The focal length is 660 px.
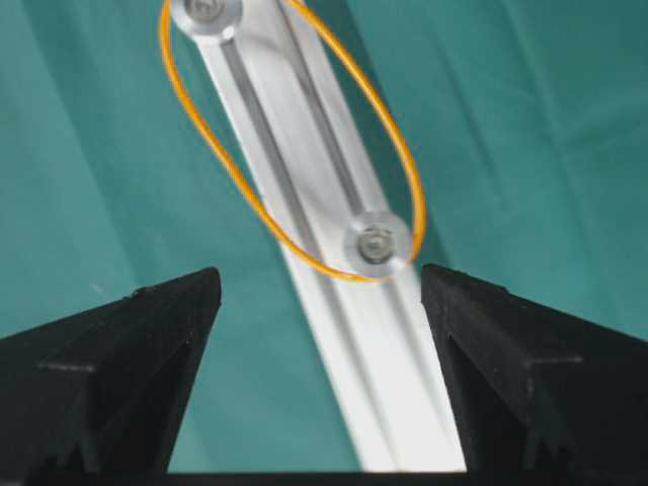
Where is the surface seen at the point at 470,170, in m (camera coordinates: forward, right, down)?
(0.355, 0.081, -0.044)

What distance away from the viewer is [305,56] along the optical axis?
33.2 centimetres

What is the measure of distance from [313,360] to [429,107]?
6.00 inches

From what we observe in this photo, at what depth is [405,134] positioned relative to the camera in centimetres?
35.5

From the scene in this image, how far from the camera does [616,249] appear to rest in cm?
35.8

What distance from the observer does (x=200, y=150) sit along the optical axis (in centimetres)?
36.1

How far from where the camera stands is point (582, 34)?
348mm

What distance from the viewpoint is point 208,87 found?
35.9cm

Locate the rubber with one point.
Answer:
(400, 152)

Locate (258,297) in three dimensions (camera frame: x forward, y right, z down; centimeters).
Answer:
(36.5, -3.4, 2.5)

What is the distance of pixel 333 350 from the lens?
0.341 meters

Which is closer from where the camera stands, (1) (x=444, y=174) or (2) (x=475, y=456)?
(2) (x=475, y=456)

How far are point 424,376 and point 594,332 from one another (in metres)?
0.249

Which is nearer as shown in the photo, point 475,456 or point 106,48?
point 475,456

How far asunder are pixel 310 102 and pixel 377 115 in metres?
0.041

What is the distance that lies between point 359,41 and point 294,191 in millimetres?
91

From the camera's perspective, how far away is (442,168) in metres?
0.355
